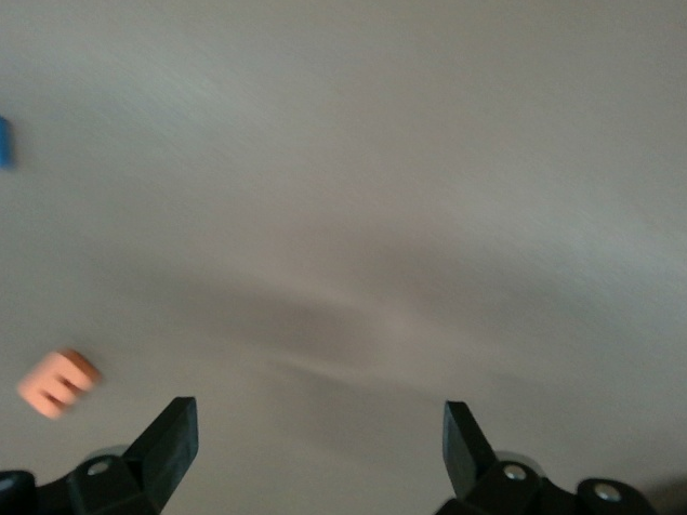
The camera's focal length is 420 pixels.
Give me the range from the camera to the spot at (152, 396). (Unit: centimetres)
Roughly 21.4 centimetres.
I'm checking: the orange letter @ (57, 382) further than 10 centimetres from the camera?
yes
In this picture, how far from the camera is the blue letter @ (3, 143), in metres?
I'd estimate 0.194 metres.
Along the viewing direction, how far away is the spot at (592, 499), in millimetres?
The depth is 92 millimetres.
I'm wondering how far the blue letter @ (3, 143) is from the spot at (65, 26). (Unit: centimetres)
6.0 centimetres or so.
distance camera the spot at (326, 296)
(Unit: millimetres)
Approximately 205 millimetres.
